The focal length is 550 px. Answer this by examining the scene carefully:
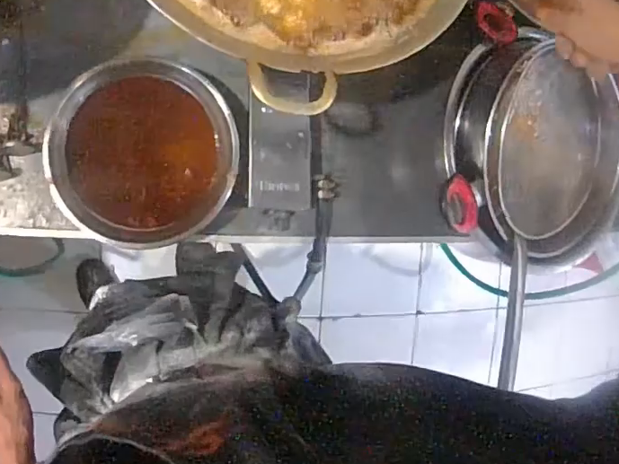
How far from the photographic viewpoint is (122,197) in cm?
72.3

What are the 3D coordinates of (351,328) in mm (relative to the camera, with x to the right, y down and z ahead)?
(130, 289, 1635)

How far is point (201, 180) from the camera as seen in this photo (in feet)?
2.45

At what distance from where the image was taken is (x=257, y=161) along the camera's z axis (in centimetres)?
74.2

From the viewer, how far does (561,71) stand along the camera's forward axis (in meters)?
0.83

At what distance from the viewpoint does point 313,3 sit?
0.58 m

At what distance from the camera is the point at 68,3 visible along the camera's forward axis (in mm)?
735

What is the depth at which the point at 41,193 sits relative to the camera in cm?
72.0

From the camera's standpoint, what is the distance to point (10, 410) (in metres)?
0.46

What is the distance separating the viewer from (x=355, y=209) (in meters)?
0.83
